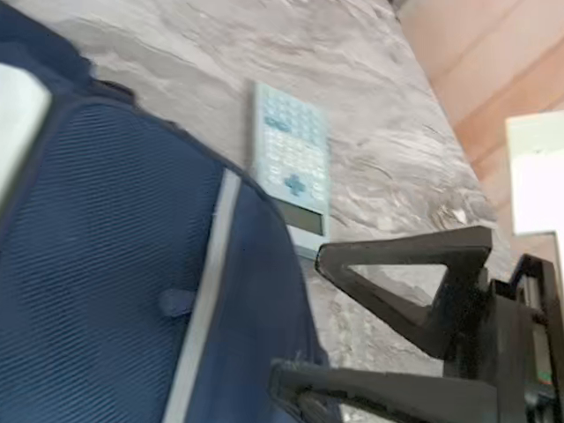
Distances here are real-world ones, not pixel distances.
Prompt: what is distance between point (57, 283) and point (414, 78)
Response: It's about 580 millimeters.

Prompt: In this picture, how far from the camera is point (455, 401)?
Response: Close to 188 millimeters.

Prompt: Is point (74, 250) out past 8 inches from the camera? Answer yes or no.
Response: Yes.

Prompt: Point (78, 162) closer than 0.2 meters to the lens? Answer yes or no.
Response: No.

